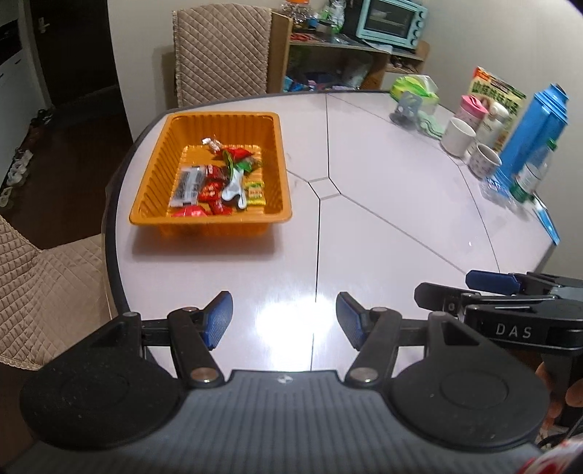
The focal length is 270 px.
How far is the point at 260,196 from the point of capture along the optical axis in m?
0.432

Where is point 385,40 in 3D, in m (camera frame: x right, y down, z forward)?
(0.544, -1.023, 1.127)

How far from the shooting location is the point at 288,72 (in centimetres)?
133.9

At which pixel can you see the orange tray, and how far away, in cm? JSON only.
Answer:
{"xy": [153, 175], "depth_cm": 37.2}

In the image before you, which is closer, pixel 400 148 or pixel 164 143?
pixel 164 143

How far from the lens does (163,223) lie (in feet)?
1.035

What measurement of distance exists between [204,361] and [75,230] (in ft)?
5.146

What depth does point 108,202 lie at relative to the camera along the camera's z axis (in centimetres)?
40.7

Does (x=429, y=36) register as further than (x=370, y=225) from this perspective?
Yes

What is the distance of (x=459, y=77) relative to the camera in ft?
3.477

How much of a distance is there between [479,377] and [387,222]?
16.72 inches

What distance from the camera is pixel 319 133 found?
58.8 centimetres

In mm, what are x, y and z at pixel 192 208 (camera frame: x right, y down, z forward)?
(-127, -31, 361)

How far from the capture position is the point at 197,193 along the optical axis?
1.334 ft

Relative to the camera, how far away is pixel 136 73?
1.086 metres

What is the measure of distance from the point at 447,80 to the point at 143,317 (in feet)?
5.452

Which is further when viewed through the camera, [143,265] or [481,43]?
[481,43]

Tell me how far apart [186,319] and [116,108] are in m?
2.565
